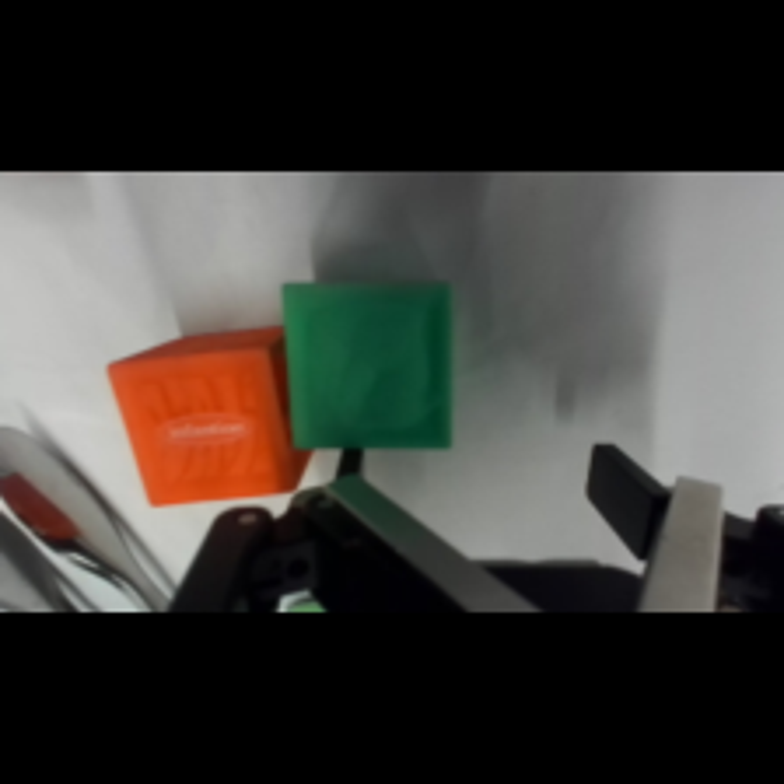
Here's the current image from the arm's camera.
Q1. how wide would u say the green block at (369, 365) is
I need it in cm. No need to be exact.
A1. 5 centimetres.

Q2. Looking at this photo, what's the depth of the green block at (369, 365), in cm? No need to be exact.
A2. 13 centimetres.

